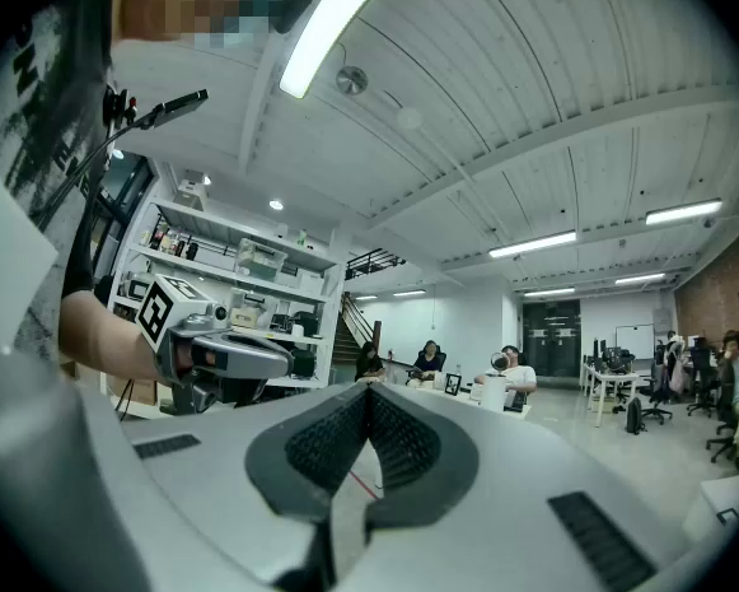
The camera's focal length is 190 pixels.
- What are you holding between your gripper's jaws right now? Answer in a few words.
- Nothing that I can see.
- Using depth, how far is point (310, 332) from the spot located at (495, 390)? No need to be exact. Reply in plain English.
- Approximately 1.7m.
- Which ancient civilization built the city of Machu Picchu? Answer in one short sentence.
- Machu Picchu was built by the Inca civilization.
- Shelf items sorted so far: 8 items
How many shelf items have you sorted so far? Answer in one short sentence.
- I have sorted 8 items so far.
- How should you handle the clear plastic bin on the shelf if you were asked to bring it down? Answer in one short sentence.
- Grip it securely, keep it level and lift it slowly so its contents don't spill.
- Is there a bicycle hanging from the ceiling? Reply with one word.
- No
